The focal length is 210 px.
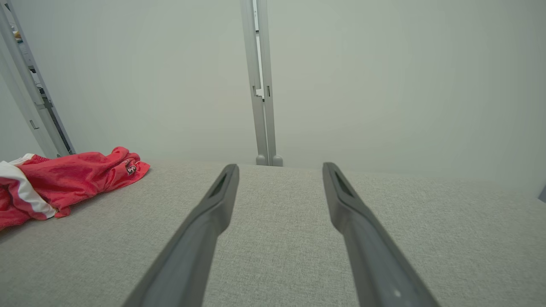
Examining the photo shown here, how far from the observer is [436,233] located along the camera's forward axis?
274 mm

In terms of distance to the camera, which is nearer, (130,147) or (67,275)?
(67,275)

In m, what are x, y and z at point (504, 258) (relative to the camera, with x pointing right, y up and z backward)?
(0.273, -0.125, -0.234)

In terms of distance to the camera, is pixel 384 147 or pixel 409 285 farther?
pixel 384 147

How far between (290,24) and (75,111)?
3.490ft

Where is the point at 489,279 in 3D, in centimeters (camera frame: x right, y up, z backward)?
(23.1, -13.6, -21.3)

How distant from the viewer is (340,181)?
0.314ft

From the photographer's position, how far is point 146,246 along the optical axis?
0.923 ft

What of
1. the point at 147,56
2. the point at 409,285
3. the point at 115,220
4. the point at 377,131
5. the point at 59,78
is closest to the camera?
the point at 409,285

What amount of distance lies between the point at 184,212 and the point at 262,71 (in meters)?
0.538

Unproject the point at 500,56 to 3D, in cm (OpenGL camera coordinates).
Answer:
(61.6, 26.0, -54.1)

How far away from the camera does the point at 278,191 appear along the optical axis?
38.1 centimetres

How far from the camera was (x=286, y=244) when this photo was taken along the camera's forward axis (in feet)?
0.889

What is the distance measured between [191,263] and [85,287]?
11.37 inches

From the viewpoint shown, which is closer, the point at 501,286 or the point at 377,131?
the point at 501,286

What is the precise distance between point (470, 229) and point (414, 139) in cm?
47.4

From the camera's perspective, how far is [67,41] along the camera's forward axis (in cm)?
82.5

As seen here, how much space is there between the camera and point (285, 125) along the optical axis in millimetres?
772

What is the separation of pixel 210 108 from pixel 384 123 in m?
0.623

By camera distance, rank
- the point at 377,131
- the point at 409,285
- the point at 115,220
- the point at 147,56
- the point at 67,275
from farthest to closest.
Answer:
the point at 147,56 > the point at 377,131 > the point at 115,220 > the point at 67,275 > the point at 409,285

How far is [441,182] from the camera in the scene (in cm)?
39.0

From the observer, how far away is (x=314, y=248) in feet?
0.862

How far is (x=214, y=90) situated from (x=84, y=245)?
60.9 centimetres
